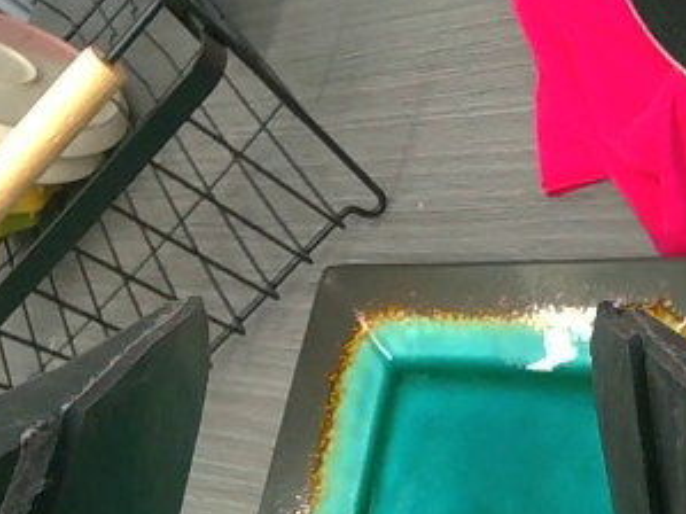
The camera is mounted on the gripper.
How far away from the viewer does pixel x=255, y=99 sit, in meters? 0.599 meters or so.
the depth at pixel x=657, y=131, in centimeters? Roughly 36.5 centimeters.
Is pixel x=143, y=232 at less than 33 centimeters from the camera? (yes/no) no
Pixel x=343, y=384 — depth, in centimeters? About 41.6 centimeters from the camera.
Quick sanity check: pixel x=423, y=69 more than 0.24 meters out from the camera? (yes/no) yes
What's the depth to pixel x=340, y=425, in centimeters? Its depth is about 41.0 centimeters.
